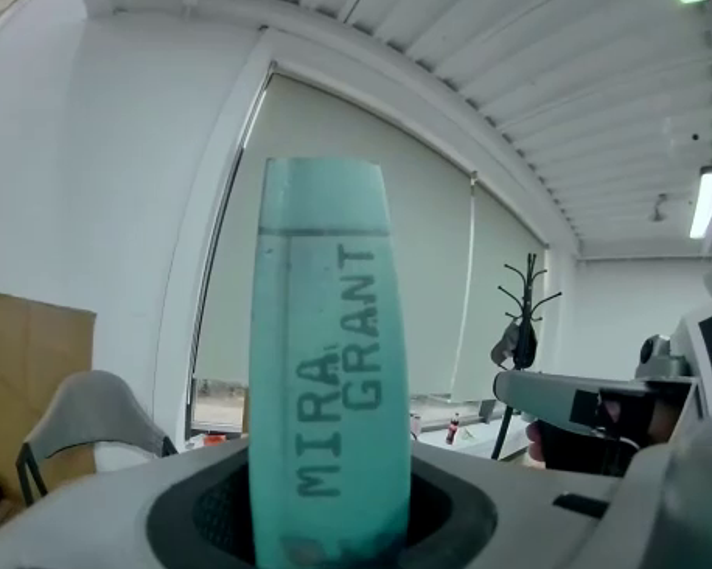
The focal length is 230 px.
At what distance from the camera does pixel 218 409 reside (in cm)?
99.4

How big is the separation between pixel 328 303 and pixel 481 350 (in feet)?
7.14

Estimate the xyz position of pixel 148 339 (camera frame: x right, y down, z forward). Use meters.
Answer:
(-0.758, 0.184, 0.640)

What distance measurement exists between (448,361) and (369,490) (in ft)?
6.04

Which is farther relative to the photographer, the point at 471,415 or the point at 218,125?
the point at 471,415

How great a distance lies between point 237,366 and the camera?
970 mm

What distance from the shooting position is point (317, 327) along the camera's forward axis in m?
0.07

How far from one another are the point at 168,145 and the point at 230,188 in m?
0.35

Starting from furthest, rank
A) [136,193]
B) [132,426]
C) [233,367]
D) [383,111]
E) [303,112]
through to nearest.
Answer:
[383,111] → [303,112] → [233,367] → [136,193] → [132,426]

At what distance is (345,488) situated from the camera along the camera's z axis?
5.3 centimetres

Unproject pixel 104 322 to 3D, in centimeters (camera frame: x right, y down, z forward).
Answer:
(-91.1, 10.7, 55.7)

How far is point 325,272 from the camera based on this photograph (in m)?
0.08

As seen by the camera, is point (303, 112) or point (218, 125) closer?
point (218, 125)

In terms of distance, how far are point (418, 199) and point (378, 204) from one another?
1681 mm

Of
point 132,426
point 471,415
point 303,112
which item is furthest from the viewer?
point 471,415

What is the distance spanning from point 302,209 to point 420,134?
196.3 cm

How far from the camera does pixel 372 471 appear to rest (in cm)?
5.6

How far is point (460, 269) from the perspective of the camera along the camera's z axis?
1793mm

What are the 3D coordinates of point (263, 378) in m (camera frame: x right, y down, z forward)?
(-0.027, 0.028, 0.061)

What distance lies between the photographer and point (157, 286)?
0.68 m

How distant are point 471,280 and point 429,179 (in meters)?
0.84

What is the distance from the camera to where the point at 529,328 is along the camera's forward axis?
1.28 metres

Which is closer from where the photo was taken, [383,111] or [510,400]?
[510,400]
